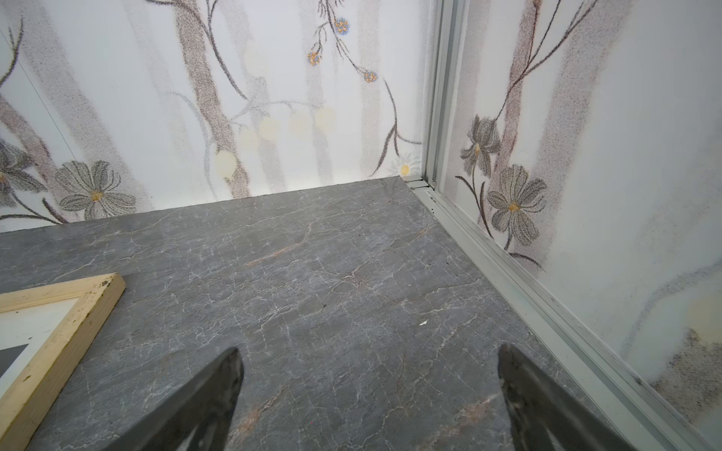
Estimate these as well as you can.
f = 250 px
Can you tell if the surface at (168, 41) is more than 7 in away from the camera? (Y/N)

Y

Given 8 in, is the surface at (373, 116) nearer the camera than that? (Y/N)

N

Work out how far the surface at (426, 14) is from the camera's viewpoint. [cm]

Around 43.6 cm.

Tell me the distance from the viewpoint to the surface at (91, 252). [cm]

That's 33.9 cm.

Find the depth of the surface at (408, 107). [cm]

The surface at (408, 107) sits about 50.0 cm away.

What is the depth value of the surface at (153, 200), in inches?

About 17.6 in.

